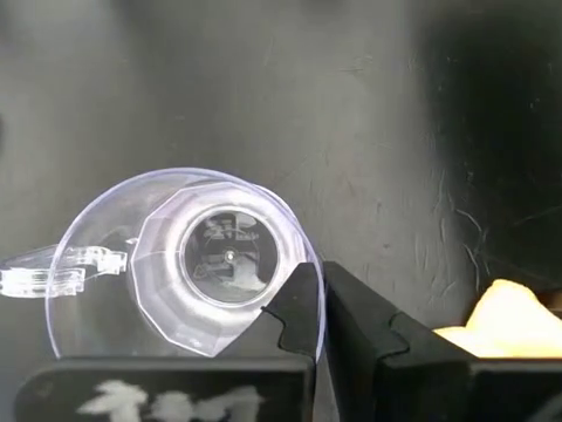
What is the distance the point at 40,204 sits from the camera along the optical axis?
0.332 meters

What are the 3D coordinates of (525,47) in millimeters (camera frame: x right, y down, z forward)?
(205, -138, 317)

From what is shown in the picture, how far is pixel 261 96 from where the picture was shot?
0.336 meters

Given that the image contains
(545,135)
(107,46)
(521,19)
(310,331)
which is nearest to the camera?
(310,331)

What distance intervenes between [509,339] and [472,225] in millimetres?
85

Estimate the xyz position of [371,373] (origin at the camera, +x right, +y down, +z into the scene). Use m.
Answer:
(0.015, 0.026, 0.061)

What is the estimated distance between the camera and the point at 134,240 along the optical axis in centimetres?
14.1

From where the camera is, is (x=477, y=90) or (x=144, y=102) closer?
(x=477, y=90)

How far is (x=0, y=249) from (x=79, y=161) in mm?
100

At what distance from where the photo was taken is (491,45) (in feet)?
1.055

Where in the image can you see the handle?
(43, 278)

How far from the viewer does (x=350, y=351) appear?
73 millimetres

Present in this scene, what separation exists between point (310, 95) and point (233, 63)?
8.0 cm

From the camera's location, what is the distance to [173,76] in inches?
13.90

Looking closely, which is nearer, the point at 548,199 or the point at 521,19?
the point at 548,199

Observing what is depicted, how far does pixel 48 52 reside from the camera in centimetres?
38.0

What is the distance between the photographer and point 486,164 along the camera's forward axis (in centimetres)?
29.4

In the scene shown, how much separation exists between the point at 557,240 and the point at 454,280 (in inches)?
3.14
